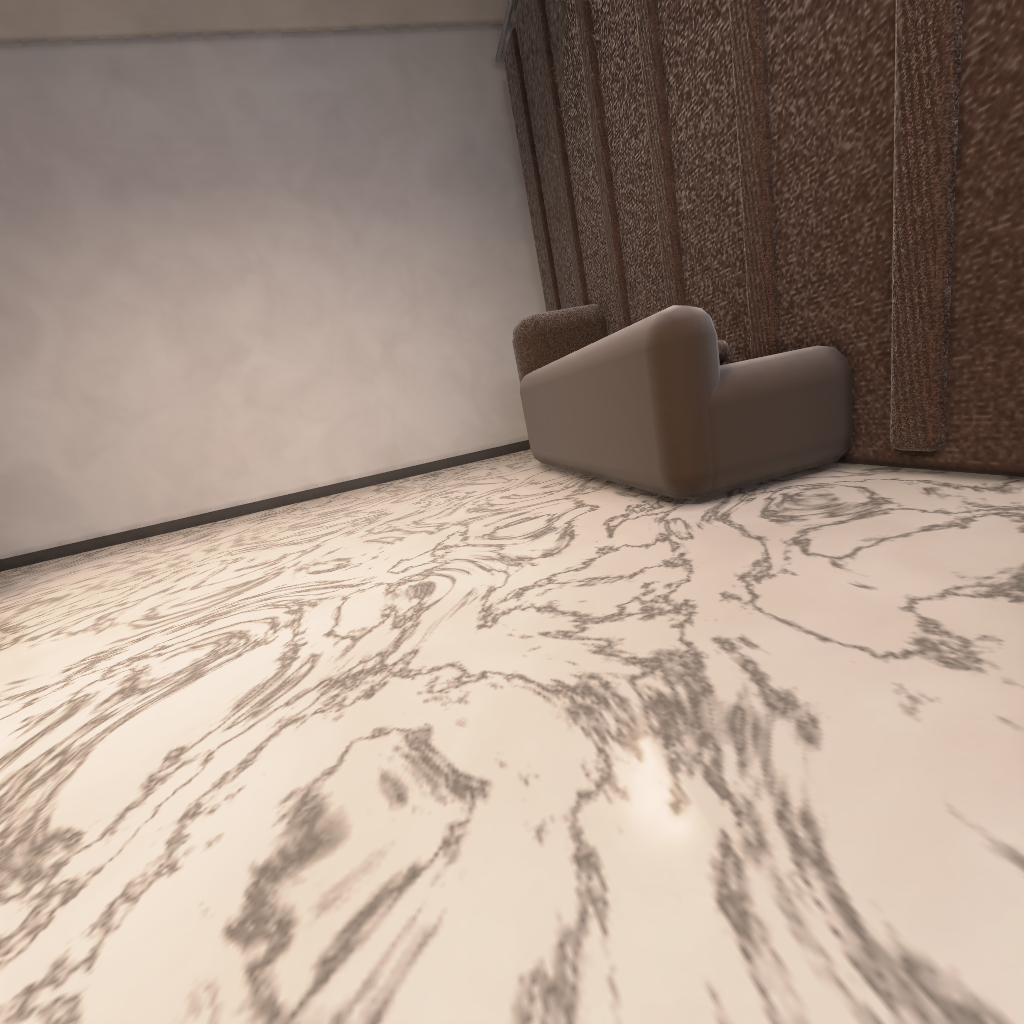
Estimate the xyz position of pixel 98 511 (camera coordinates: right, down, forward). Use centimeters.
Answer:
(-258.7, -0.3, 262.9)

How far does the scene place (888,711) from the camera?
14.80 inches

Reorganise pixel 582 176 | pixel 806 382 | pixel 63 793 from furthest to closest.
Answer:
pixel 582 176, pixel 806 382, pixel 63 793

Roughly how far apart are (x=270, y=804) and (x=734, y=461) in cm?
106.2

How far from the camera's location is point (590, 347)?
134.4 cm

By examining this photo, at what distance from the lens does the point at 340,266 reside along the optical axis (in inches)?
105.43

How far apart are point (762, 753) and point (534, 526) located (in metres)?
0.835

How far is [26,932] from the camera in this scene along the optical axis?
13.41 inches

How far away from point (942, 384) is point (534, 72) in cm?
256.5

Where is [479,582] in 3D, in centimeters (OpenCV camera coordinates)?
(-6.6, 14.4, 85.7)

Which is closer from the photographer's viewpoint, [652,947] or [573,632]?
[652,947]

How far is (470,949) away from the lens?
0.270 meters

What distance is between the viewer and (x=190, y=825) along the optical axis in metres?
0.411

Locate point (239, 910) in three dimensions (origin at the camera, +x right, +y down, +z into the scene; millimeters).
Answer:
(-210, 306, 323)

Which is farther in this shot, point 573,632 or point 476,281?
point 476,281

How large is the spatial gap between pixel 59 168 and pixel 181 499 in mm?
1869

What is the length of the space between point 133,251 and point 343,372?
1266 mm

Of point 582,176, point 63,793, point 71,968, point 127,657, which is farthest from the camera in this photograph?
point 582,176

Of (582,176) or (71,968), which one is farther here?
(582,176)

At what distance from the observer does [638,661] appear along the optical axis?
513mm

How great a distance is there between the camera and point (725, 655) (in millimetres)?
492

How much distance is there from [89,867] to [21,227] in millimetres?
3529

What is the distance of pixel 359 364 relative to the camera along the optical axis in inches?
110.63
